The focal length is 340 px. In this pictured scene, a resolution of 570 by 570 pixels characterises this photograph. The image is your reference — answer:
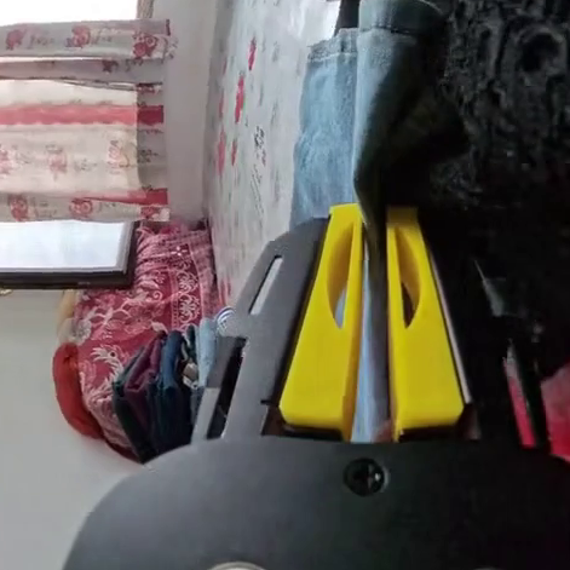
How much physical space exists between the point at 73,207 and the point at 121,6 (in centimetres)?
101.4

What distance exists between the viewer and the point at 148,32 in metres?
1.118

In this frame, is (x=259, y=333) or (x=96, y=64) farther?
(x=96, y=64)

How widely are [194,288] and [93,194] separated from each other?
0.739 m

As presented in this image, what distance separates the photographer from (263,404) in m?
0.069

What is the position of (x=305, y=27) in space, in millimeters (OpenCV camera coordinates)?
(14, -325, 354)

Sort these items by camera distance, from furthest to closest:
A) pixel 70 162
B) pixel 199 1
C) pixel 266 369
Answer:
pixel 70 162
pixel 199 1
pixel 266 369

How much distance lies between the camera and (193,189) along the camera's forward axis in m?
1.754

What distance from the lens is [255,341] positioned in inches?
3.13

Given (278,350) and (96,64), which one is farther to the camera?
(96,64)

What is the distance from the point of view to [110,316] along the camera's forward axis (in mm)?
1456

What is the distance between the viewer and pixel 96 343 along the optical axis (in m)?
1.372

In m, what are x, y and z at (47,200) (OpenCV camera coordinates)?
(-1.264, -0.372, 1.551)

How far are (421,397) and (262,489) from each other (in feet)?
0.114

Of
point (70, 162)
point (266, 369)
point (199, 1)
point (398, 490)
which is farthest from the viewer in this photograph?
point (70, 162)

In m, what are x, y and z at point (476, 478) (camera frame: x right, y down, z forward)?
(0.028, 0.033, 0.045)

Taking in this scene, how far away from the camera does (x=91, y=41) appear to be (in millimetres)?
1096

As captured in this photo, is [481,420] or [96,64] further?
[96,64]

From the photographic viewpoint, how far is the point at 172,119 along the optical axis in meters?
1.466

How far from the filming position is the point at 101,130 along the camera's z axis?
4.590ft

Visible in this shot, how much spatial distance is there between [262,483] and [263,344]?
3.2 cm

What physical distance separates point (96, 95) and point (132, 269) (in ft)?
2.743

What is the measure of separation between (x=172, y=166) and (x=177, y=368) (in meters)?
1.195
